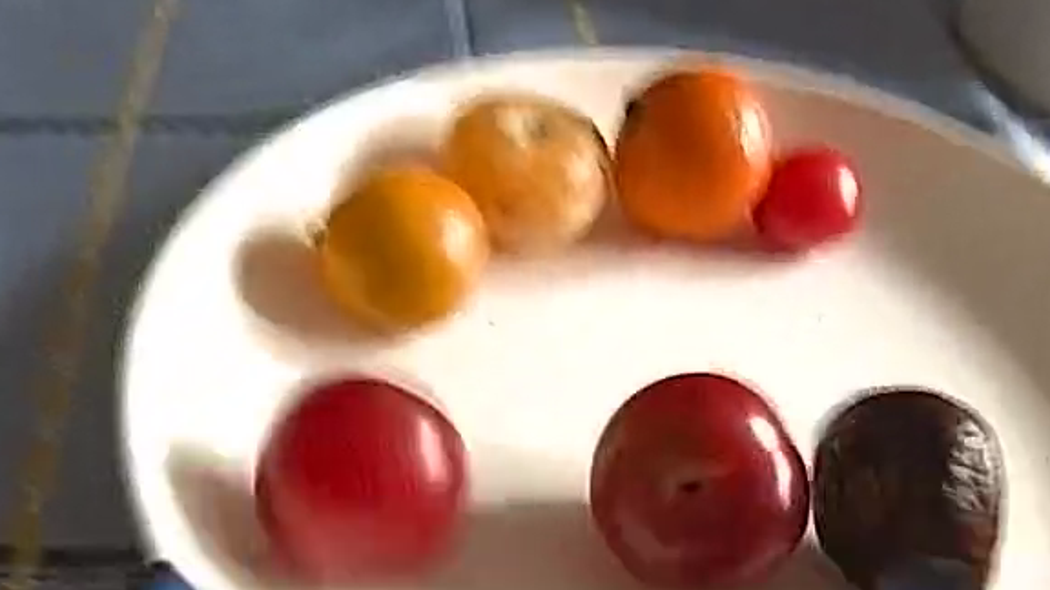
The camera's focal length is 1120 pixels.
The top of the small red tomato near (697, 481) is 2 inches above the table.
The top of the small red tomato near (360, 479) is 2 inches above the table.
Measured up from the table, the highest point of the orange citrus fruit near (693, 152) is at 2 inches.
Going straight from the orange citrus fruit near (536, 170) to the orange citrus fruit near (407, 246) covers 2 inches.
